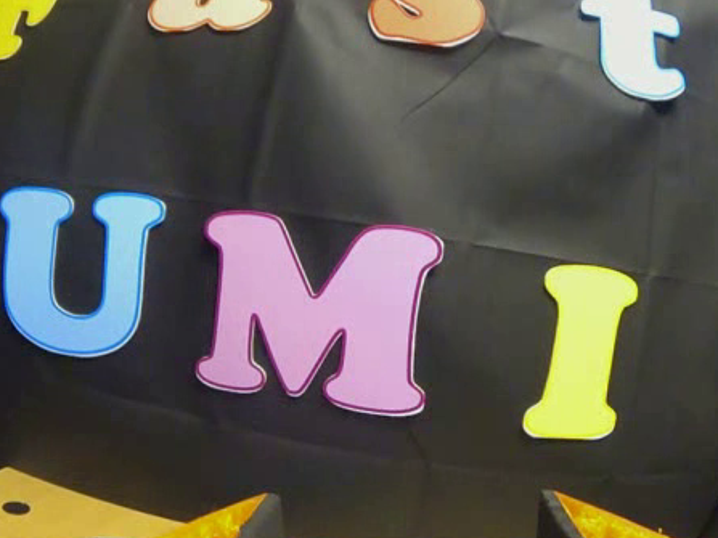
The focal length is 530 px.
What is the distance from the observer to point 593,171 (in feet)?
2.508

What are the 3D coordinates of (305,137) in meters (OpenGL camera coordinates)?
(-0.086, 0.234, -0.783)

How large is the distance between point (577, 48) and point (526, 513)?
0.935 metres

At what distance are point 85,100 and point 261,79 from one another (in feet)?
1.073

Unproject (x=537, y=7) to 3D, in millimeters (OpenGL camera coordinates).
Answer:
(318, 559, -803)

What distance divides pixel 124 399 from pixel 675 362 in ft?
3.089

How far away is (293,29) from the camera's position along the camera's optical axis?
0.789 m

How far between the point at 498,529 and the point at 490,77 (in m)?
0.874

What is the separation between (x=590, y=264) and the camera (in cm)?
75.3

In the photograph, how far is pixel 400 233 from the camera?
2.522 ft

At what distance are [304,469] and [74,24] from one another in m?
1.021

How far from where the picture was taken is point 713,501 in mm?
705

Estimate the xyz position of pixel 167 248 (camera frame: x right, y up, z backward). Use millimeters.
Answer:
(-311, 39, -793)

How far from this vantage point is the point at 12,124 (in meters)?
0.785

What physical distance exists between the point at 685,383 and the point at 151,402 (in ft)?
2.975

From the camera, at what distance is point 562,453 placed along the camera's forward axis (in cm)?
74.1

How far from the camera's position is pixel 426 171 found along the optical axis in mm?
777

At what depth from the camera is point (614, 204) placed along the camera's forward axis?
0.758 metres
